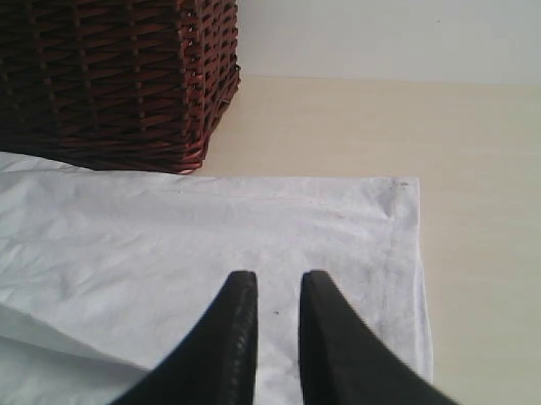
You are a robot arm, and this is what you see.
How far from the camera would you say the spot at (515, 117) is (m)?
0.562m
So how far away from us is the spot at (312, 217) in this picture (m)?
0.425m
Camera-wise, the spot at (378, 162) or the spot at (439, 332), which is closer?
The spot at (439, 332)
